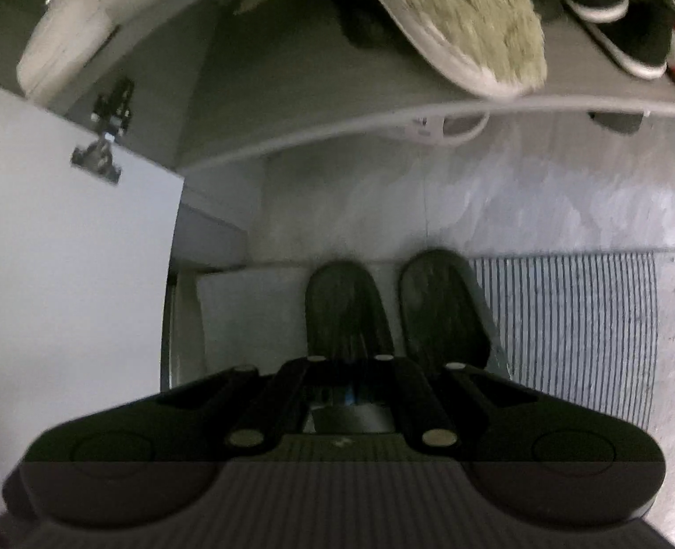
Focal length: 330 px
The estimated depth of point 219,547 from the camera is 3 cm.
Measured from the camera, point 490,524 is 3 cm away.
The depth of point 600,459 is 4 cm.
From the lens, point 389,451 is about 5 cm away.
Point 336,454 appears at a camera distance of 5 cm.
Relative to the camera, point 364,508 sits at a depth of 4 cm.
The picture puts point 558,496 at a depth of 4 cm.
